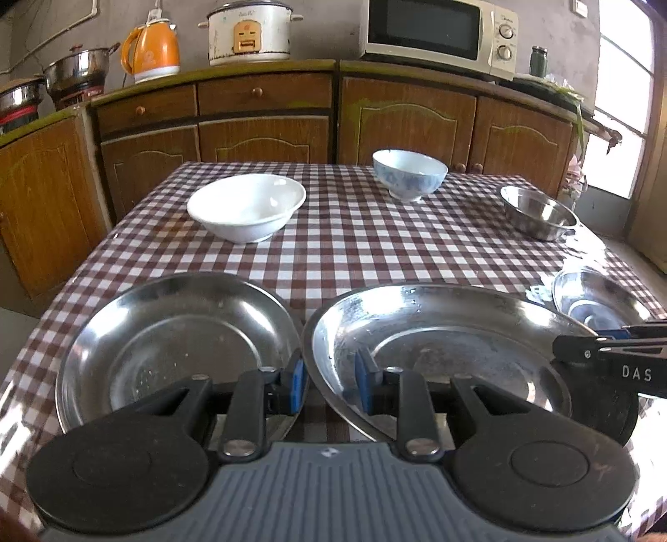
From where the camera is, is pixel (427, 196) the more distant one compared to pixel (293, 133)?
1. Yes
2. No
2.
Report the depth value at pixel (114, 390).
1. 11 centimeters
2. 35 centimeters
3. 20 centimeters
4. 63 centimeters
3.
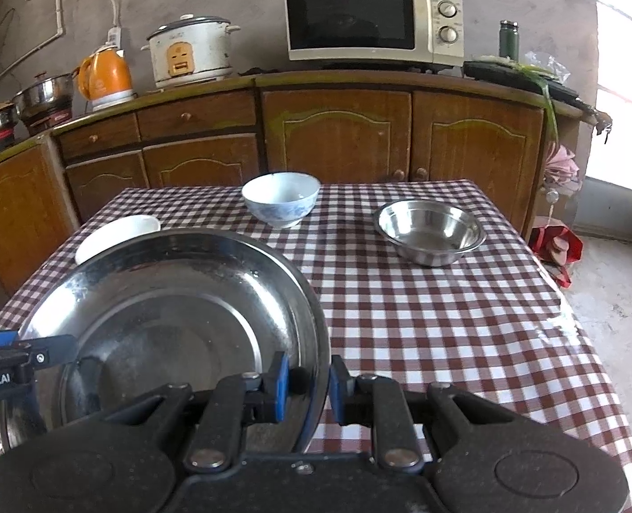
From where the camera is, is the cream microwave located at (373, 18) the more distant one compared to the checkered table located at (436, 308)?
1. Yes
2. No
1.
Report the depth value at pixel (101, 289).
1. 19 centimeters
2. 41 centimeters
1.
